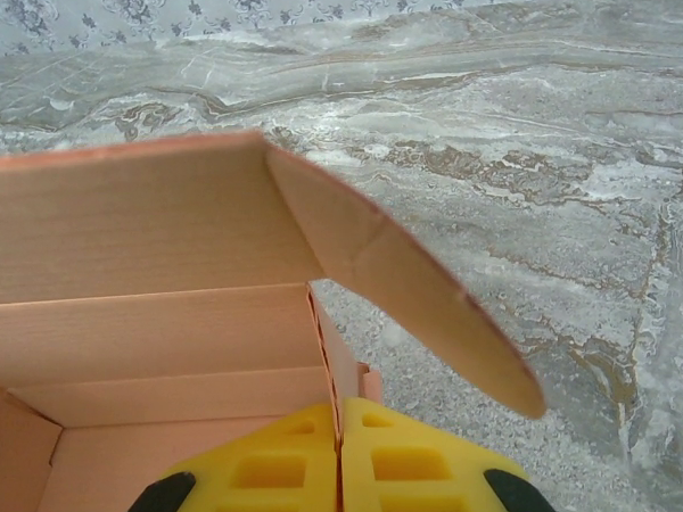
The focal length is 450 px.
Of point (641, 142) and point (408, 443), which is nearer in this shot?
point (408, 443)

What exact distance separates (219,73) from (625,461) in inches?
15.19

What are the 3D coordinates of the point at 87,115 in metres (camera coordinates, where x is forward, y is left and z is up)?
(0.369, 0.215, 0.119)

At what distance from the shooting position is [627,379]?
0.618ft

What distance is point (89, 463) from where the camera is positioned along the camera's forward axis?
179mm

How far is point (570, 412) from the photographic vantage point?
0.600 ft

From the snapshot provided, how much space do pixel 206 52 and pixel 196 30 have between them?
0.230ft

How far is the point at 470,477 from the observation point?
0.205ft

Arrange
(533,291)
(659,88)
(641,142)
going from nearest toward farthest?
(533,291)
(641,142)
(659,88)

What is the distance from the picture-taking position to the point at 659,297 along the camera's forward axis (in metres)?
0.209

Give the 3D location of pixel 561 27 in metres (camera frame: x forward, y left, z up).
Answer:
(0.363, -0.180, 0.186)

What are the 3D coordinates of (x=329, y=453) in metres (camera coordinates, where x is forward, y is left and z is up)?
(0.070, 0.002, -0.031)

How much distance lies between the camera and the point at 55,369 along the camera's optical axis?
13.6cm

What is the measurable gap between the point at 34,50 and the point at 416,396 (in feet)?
1.803

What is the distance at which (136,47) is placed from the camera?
17.14 inches

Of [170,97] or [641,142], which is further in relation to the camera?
[170,97]

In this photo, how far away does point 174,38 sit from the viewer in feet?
1.438

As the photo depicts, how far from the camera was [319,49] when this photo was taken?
38.8cm

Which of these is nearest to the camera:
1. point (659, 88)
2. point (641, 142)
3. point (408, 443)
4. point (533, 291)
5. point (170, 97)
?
point (408, 443)

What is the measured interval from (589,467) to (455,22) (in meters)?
0.360

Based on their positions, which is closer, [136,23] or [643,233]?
[643,233]

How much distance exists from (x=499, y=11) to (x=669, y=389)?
0.341m

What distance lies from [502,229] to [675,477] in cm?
13.0
